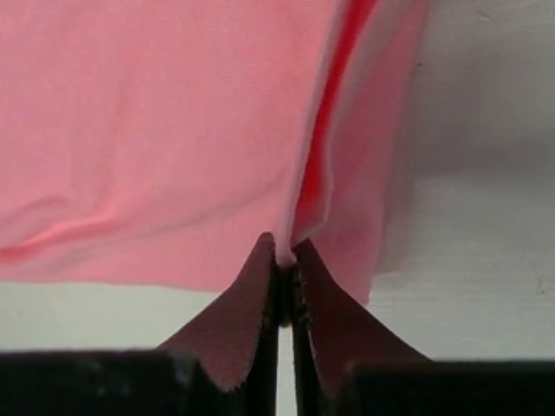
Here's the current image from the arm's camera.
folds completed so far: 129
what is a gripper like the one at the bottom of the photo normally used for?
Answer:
it's used for grabbing and holding things so they can be moved.
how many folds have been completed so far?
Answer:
129 folds have been completed so far.
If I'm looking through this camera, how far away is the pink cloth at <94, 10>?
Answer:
I'd estimate 18.1 cm.
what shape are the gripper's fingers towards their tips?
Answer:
tapered, narrowing to a point
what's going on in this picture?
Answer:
a dark two-fingered gripper is at the edge of a folded pink cloth lying on a pale surface.
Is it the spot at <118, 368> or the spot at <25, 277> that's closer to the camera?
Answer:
The spot at <118, 368>, by the look of it.
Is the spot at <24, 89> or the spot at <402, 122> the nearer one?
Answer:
The spot at <402, 122>, it seems.
